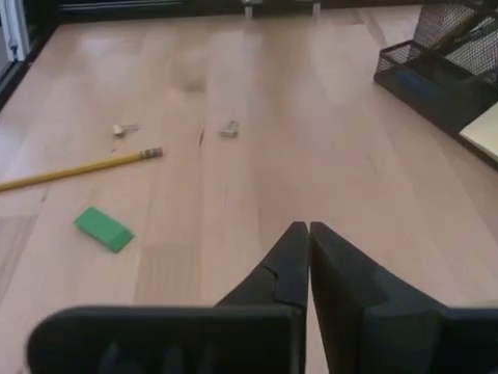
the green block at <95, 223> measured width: 2.0 centimeters
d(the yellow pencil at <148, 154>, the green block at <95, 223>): 8.6 centimeters
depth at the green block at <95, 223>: 27.6 centimeters
